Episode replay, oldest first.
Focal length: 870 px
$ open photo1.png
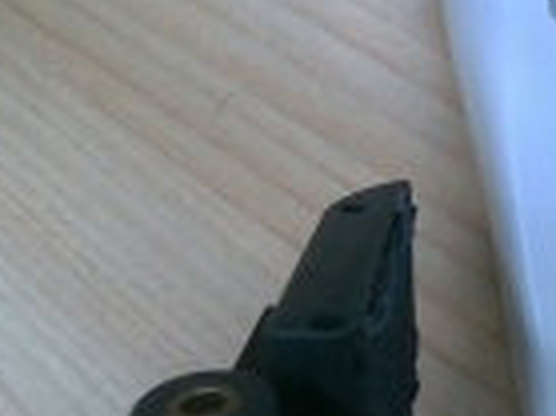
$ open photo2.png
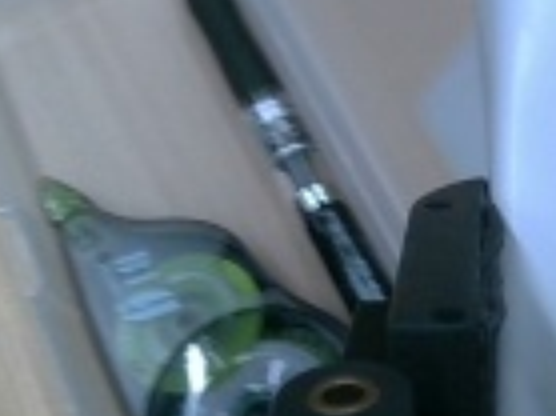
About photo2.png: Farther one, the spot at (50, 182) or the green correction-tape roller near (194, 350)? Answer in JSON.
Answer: {"estimate": "spot at (50, 182)"}
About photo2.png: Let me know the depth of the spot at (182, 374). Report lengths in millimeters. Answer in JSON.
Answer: {"estimate_mm": 191}
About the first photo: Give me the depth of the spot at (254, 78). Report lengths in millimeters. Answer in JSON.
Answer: {"estimate_mm": 131}
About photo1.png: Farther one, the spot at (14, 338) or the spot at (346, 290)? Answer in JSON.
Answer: {"estimate": "spot at (14, 338)"}
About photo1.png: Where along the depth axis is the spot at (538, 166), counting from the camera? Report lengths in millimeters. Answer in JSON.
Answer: {"estimate_mm": 98}
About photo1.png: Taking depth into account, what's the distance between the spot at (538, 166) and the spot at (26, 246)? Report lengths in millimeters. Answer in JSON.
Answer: {"estimate_mm": 72}
